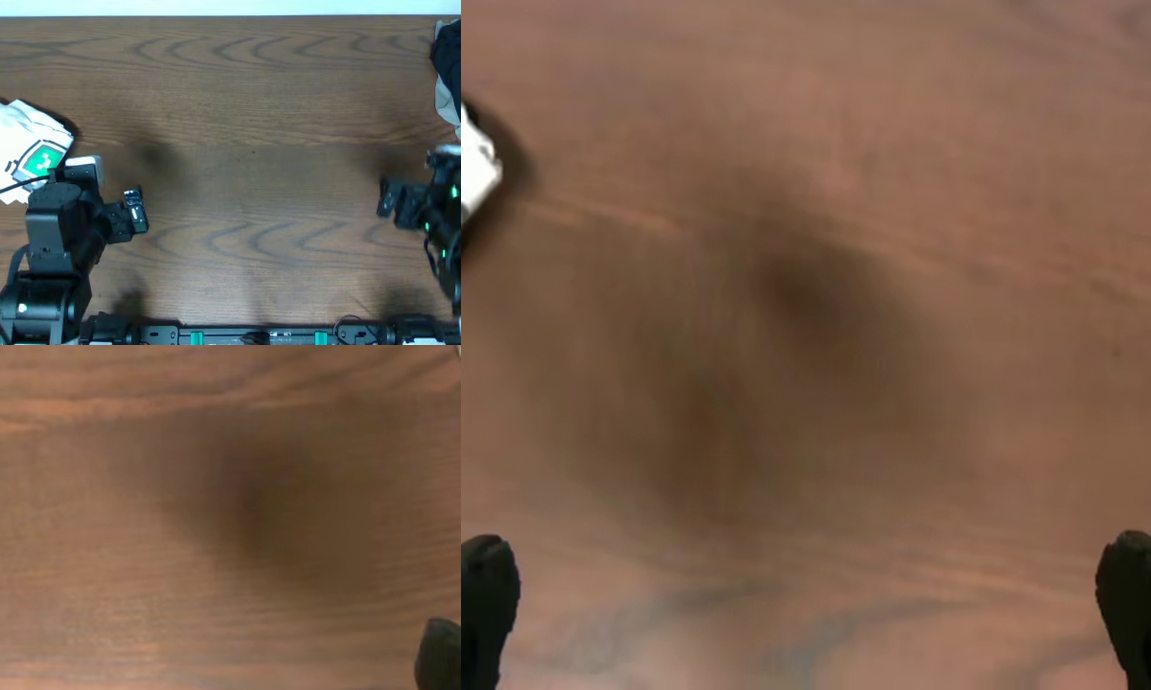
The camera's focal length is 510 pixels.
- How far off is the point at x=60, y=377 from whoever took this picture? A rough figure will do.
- Somewhere near 35 cm.
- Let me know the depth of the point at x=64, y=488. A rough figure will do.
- It's roughly 33 cm from the lens.
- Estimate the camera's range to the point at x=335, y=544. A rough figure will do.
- Roughly 33 cm.
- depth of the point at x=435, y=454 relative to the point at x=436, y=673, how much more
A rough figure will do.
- Around 25 cm, I think.
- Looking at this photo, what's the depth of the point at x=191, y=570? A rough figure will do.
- Approximately 32 cm.
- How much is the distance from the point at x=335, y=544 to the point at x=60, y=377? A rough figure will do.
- I'd say 22 cm.
